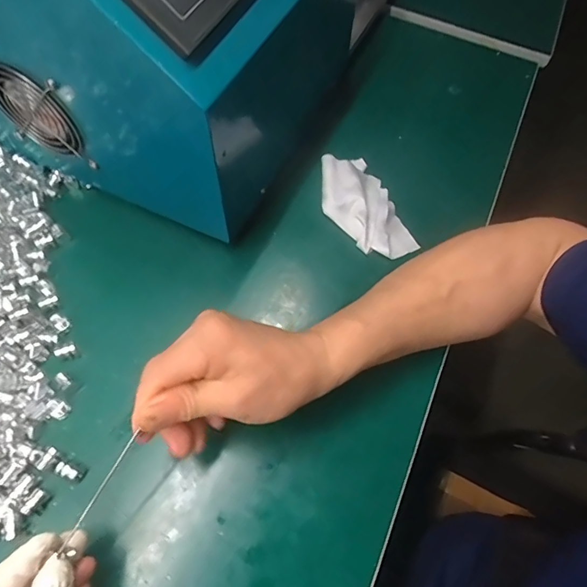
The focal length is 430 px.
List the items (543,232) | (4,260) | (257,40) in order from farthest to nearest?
(4,260)
(543,232)
(257,40)

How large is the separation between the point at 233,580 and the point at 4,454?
7.22 inches

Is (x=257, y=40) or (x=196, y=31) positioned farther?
(x=257, y=40)

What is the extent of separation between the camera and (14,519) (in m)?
0.294

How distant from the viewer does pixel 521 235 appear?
334mm

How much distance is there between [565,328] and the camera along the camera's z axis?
30.9 cm

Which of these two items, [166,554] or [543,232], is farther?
[543,232]

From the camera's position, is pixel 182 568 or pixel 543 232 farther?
pixel 543 232

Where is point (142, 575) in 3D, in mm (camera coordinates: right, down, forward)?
(-101, 189, 289)

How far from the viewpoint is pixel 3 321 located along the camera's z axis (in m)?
0.352

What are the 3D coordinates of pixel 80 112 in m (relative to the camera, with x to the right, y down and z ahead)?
(-0.223, -0.189, 0.449)

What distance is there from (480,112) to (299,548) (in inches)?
25.07

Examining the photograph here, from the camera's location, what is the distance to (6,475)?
0.997 ft

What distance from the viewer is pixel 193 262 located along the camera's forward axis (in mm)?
397

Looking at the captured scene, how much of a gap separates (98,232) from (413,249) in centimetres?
30.7

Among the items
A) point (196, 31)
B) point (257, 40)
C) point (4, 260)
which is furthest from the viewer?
point (4, 260)

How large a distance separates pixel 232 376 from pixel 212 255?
168mm

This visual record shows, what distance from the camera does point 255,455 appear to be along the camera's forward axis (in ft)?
1.067

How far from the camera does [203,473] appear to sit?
319 millimetres

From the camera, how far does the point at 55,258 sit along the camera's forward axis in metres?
0.391

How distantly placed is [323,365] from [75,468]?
198mm

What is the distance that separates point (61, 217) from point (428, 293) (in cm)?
34.8

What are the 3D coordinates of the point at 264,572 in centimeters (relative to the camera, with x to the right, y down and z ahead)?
(-2.0, 19.1, 29.2)
